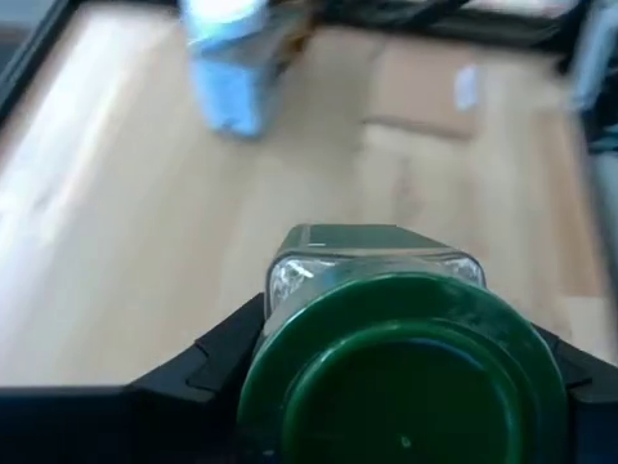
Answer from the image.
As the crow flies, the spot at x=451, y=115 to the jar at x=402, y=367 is 54.9 centimetres.
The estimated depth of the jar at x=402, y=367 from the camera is 6.2 centimetres.
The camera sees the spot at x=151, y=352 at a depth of 26.1 centimetres.
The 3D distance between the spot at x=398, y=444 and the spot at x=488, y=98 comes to 59.6 centimetres.
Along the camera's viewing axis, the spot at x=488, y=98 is 56.6 centimetres out.
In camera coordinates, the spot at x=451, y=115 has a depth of 55.1 centimetres.
